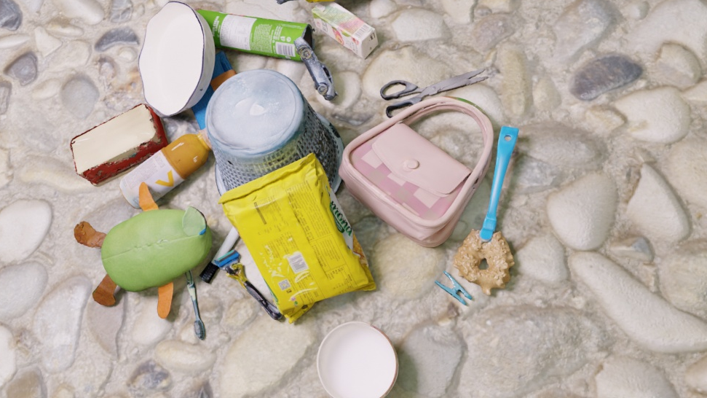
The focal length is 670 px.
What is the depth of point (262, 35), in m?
1.192
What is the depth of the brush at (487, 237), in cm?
98.3
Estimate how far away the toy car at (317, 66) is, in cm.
113.8
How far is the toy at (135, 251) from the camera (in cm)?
110.1
